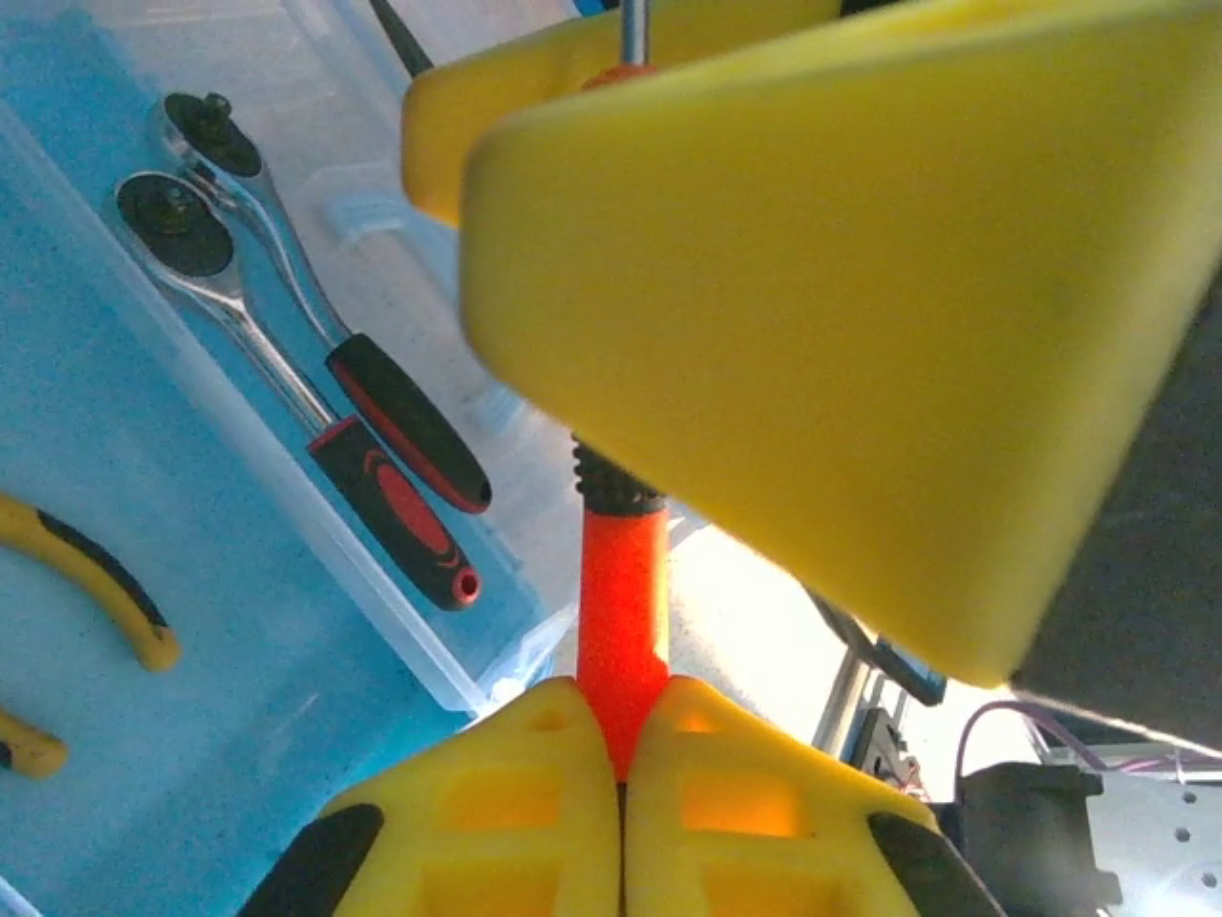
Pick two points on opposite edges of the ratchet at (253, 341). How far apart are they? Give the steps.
Real size ≈ 14.4 cm
Edge pixels: (133, 177), (448, 608)
Apparent size = sqrt((448 - 133)^2 + (608 - 177)^2) = 534 px
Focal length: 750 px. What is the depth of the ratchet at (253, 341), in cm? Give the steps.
Depth = focal length * real size / apparent size = 750 * 14.4 / 534 = 20.2 cm
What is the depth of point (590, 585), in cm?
8.5
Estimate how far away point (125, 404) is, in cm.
25.3
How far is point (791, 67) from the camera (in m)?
0.04
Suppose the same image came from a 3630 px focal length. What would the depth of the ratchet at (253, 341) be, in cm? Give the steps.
Depth = focal length * real size / apparent size = 3630 * 14.4 / 534 = 97.9 cm
